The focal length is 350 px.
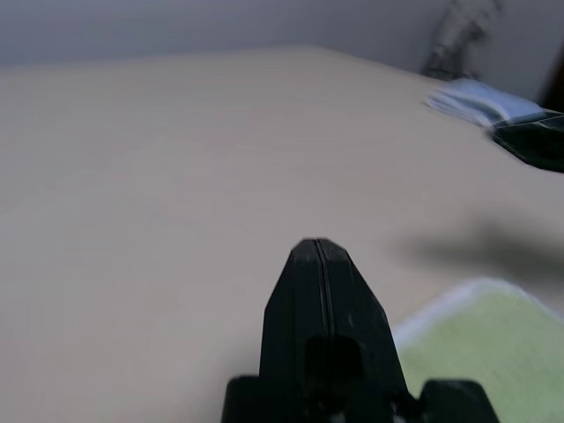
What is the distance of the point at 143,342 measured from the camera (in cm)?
19.0

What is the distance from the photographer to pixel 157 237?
262mm

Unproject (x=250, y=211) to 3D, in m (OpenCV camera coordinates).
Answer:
(-0.026, -0.005, 0.298)

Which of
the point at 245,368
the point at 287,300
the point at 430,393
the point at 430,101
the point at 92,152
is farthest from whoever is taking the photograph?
the point at 430,101

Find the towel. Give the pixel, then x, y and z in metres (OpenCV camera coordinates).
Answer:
(480, 343), at (0.116, 0.073, 0.200)

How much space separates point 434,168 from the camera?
1.309 feet

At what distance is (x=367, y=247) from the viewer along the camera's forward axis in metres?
0.272

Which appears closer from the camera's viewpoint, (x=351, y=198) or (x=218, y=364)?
(x=218, y=364)

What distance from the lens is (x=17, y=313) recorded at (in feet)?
0.651

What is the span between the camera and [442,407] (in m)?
0.060

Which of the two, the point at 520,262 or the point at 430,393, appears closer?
the point at 430,393

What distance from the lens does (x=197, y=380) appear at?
6.91 inches

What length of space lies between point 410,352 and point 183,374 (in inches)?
4.82

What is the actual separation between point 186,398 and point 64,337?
0.078 m

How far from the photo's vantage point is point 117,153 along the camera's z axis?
0.364m

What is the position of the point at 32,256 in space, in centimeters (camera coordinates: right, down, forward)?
(-16.9, 2.6, 23.5)

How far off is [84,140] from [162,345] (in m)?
0.292

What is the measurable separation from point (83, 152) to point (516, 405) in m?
0.408
